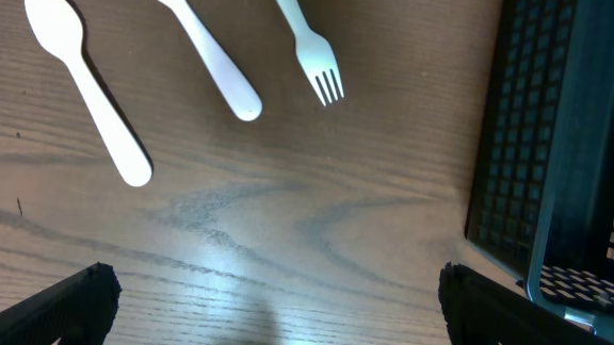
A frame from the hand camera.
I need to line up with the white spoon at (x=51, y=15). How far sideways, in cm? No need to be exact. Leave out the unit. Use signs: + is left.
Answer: +17
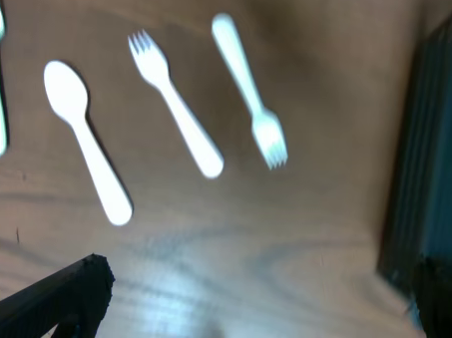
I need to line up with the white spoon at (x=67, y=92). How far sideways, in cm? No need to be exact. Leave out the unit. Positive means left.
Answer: +18
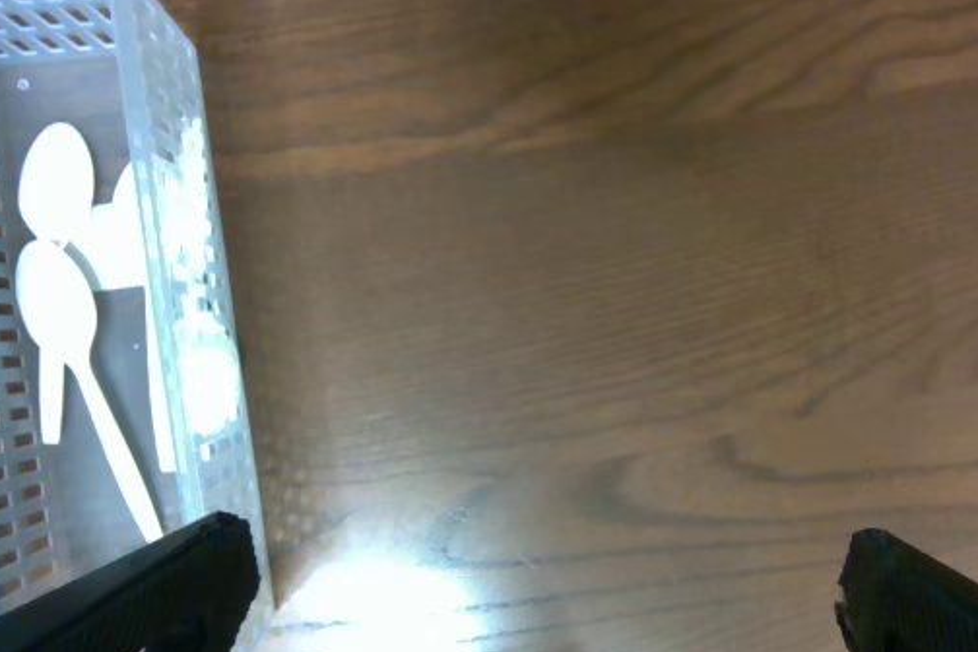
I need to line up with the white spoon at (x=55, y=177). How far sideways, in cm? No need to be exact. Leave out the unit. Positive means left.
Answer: +26
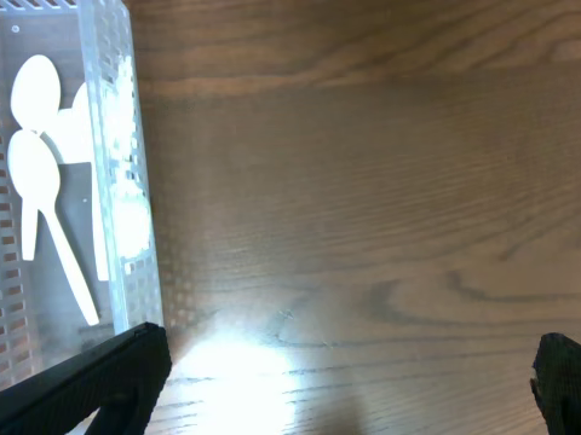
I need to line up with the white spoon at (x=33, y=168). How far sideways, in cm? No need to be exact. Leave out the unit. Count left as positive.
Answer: +26
